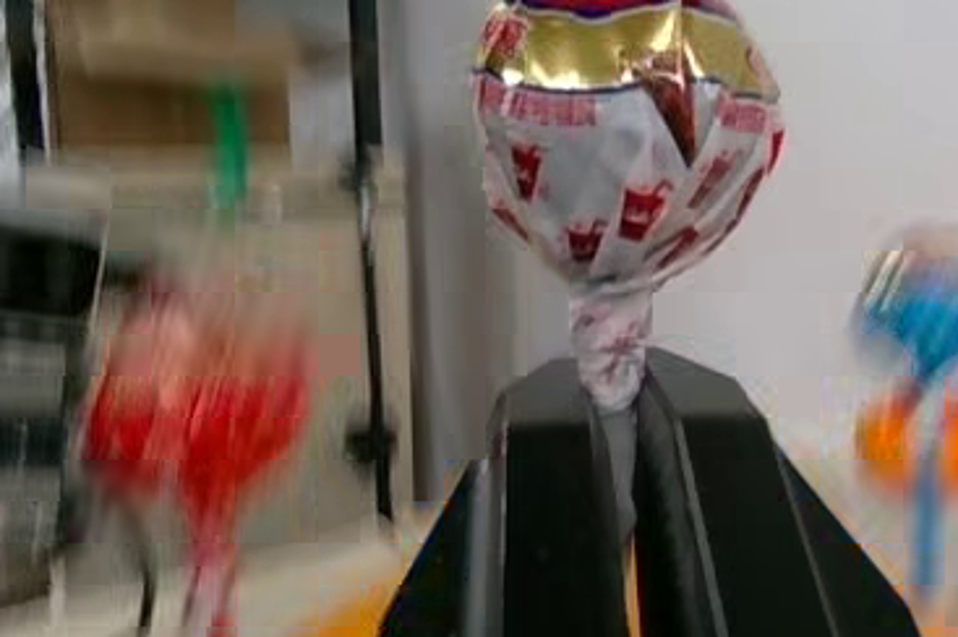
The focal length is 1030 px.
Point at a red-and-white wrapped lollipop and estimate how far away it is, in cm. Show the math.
Pixel: (622, 139)
Opposite edges: (508, 228), (773, 82)
Size in pixels = sqrt((773 - 508)^2 + (228 - 82)^2) = 303 px
Real size: about 2.6 cm
Distance from the camera = focal length * real size / size in pixels = 1030 * 2.6 / 303 = 8.8 cm
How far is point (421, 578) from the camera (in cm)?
6.8
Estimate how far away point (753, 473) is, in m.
0.072
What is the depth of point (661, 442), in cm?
7.8
